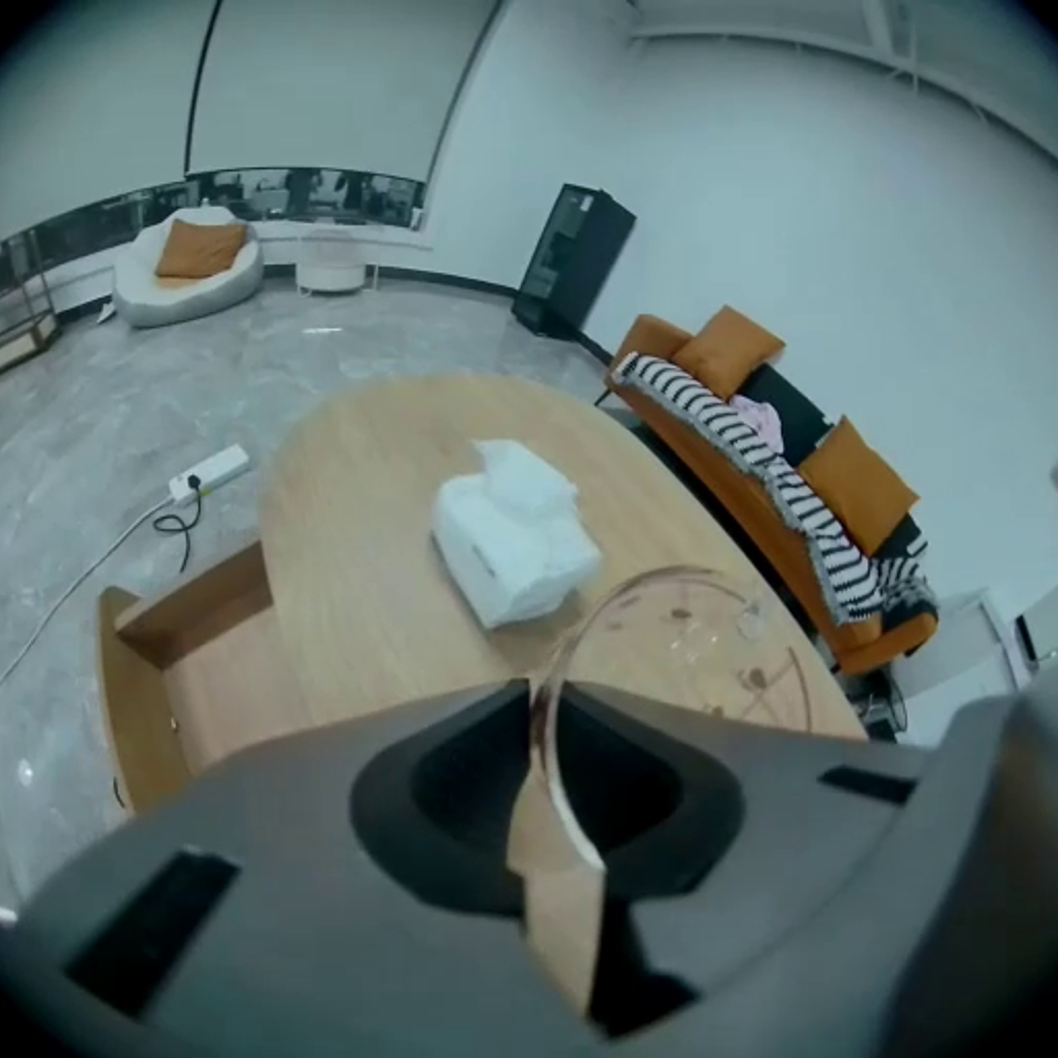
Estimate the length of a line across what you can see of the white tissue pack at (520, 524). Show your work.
Physical size ≈ 10.4 cm
Edges: (445, 559), (574, 500)
Size in the image = √((574 - 445)² + (559 - 500)²) = 142 px
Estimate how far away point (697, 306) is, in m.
1.520
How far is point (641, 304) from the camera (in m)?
1.789
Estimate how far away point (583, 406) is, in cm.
48.6
